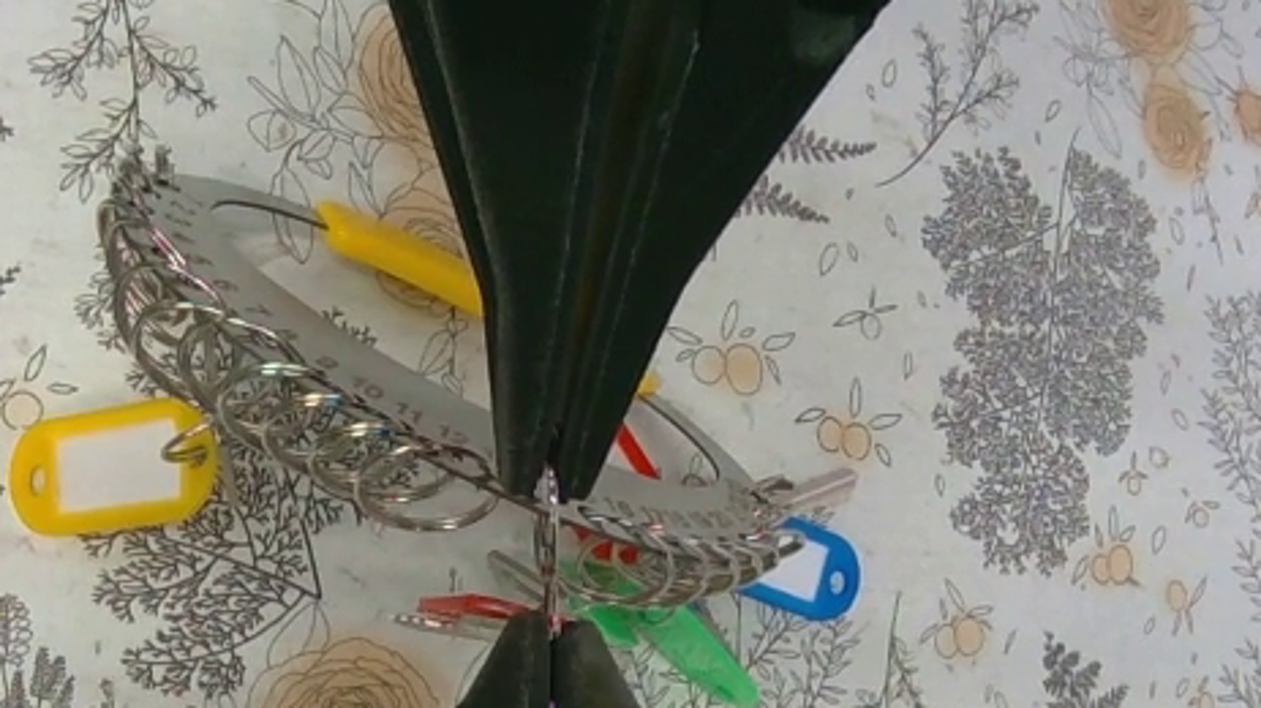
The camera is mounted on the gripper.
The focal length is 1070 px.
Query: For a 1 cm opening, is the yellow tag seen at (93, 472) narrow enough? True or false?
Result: False.
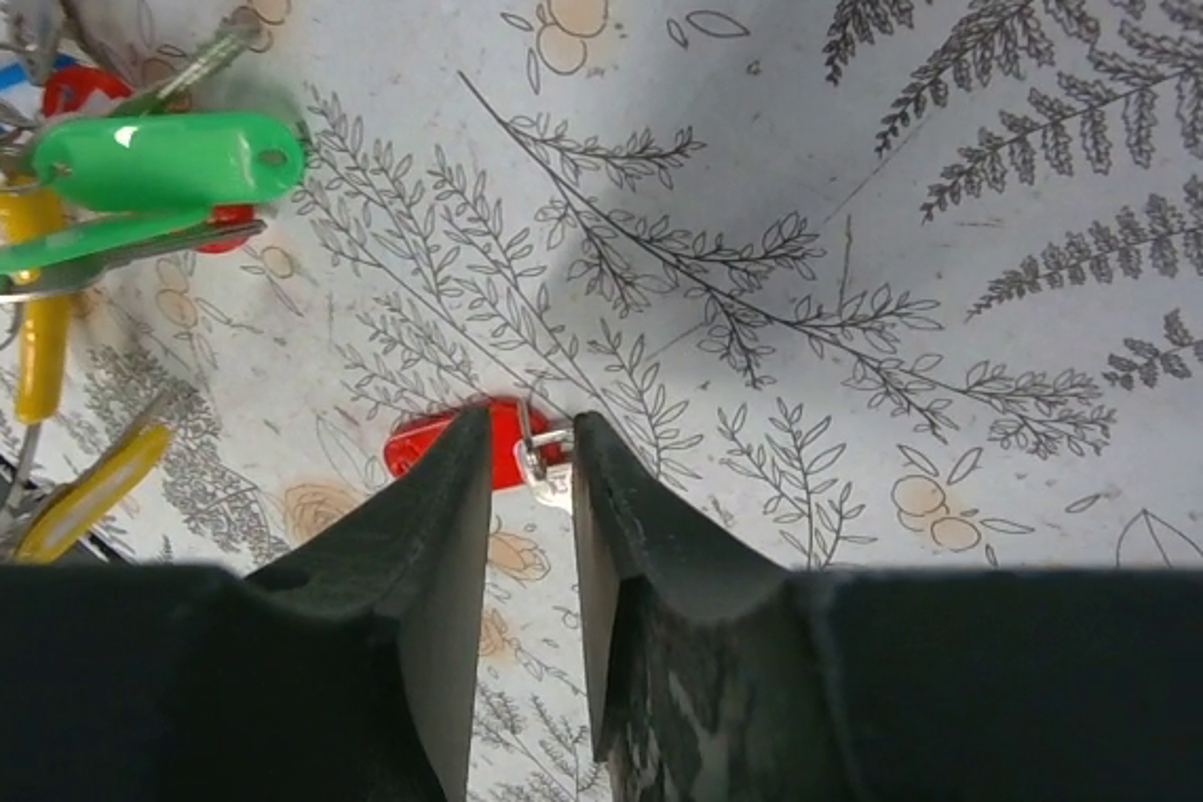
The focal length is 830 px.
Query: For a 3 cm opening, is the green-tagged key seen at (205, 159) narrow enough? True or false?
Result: True.
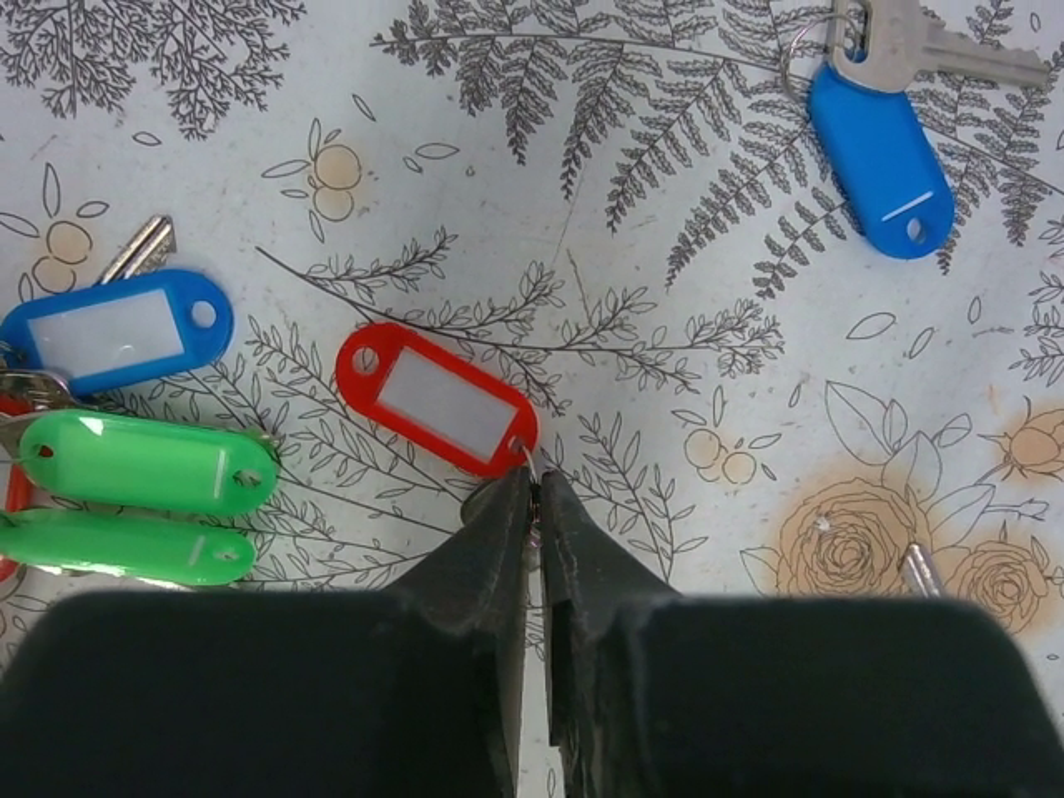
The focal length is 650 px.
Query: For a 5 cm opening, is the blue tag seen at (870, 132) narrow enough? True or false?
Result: True.
